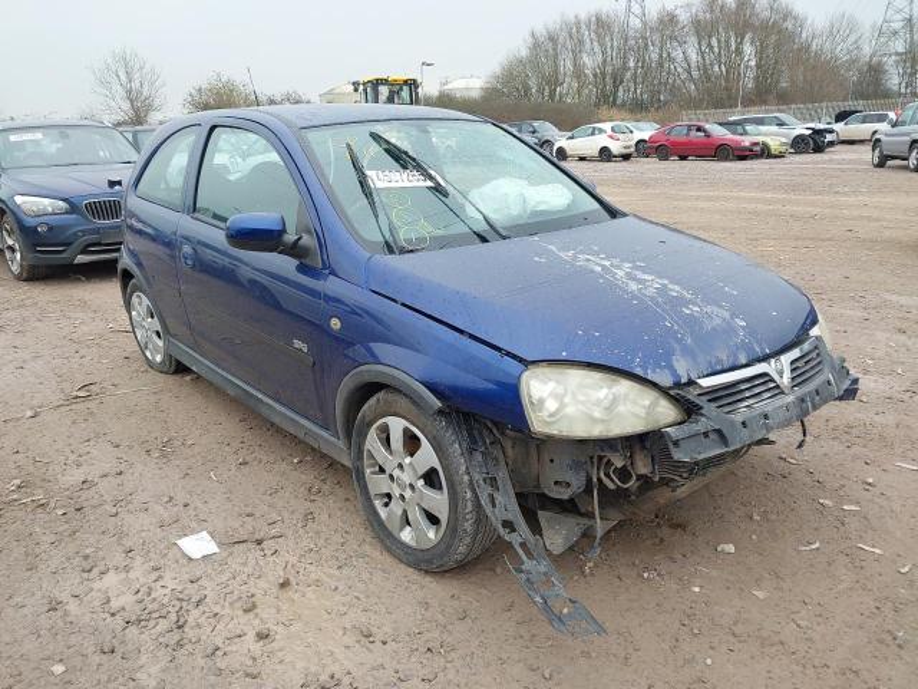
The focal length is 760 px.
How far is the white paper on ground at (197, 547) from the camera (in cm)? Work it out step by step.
Opposite edges: (181, 551), (215, 540)
Physical span ≈ 15.0 cm
Apparent span = √((215 − 181)² + (551 − 540)²) = 36 px
Distance from the camera = focal length × physical span / apparent span = 760 × 15.0 / 36 = 316.7 cm
